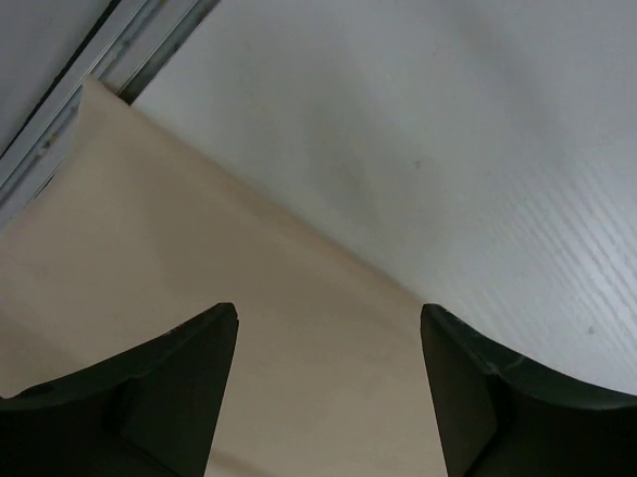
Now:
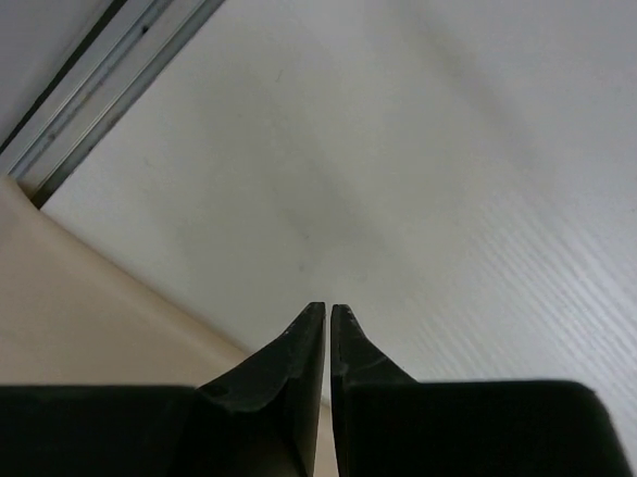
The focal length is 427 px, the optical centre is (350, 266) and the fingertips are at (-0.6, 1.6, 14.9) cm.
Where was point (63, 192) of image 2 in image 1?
[151, 93]
